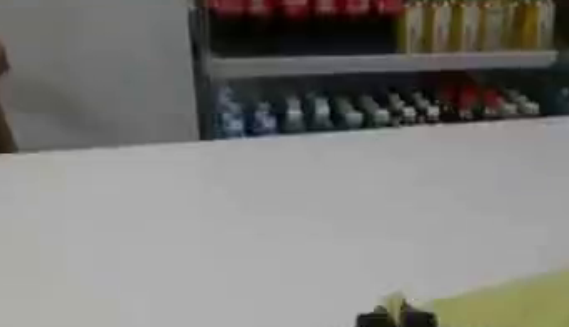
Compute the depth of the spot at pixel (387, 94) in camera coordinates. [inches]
60.4
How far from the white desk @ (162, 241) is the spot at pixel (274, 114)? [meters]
1.040
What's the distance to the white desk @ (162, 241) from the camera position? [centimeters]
39.9
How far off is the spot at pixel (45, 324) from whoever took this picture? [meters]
0.320
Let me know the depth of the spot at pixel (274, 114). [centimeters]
142.1
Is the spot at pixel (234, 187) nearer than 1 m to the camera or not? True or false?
True.
